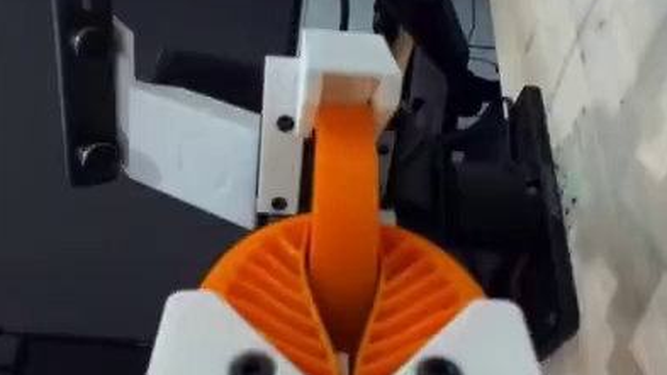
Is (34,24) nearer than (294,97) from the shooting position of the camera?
No

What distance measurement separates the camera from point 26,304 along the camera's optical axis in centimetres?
239.6

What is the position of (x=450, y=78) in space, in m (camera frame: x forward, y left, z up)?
(0.765, -0.143, 0.133)

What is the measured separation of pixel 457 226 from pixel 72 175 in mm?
242

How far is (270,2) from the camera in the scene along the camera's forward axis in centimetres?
322.0

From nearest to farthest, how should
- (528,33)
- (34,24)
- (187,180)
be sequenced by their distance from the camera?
(187,180) → (528,33) → (34,24)

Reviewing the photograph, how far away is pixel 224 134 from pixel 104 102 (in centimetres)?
7.9

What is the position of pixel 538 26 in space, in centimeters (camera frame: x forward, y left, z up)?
(50.1, -16.4, 12.9)

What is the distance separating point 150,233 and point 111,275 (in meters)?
0.232

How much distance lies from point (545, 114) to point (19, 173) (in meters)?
2.657

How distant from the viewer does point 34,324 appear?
236.3 cm

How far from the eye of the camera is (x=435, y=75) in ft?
2.490

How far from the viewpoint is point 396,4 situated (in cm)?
68.7

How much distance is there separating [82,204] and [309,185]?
256.0 centimetres

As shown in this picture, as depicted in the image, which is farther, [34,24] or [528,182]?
[34,24]

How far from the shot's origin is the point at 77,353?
1.931 meters

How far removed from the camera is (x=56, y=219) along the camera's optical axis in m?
2.576

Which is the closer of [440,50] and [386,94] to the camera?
[386,94]

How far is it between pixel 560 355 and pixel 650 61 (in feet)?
0.615

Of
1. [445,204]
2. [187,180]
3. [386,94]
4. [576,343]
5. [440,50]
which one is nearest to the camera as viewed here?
[386,94]

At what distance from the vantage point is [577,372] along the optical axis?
37.2cm

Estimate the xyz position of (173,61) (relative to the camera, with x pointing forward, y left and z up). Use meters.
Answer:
(0.358, 0.092, 0.073)

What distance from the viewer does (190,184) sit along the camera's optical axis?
1.080 ft
